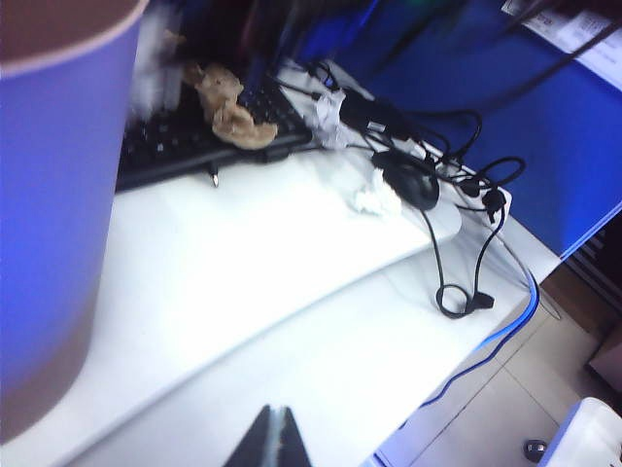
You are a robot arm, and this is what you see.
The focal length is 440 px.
Q: Where's the bin @ 48,195 relative to the claw, left or right?
[A] left
[B] right
A: A
Q: Along the approach axis only, how far from the fingertips to the bin @ 48,195?
[A] 1.7 centimeters
[B] 4.2 centimeters
[C] 6.7 centimeters
[D] 2.7 centimeters
A: C
